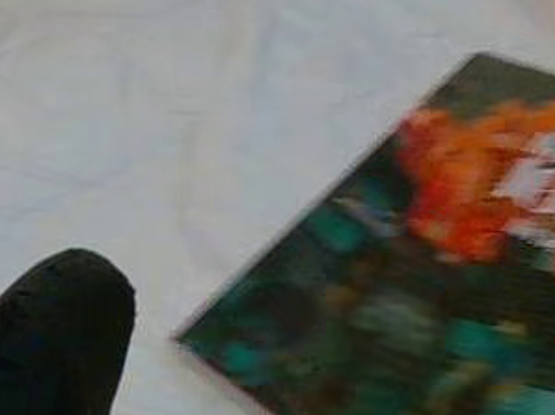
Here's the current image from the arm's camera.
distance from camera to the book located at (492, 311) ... 10.3 inches
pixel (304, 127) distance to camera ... 13.9 inches
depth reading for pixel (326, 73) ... 15.0 inches
